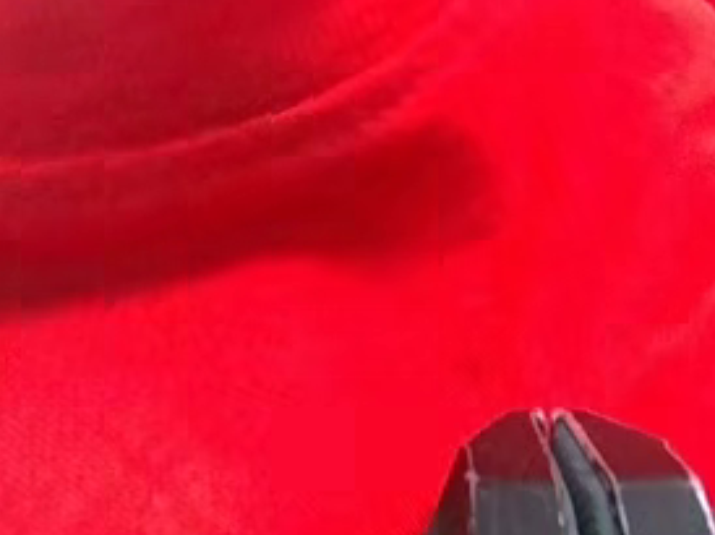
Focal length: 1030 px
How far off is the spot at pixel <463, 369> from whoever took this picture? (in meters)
Roughly 0.104 m

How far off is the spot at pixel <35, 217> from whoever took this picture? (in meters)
Roughly 0.102 m

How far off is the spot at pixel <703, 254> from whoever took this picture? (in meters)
Roughly 0.107 m

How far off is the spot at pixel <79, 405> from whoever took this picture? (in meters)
Roughly 0.103 m

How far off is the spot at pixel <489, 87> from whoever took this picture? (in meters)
Roughly 0.107 m

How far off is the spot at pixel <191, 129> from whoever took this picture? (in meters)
Roughly 0.102 m

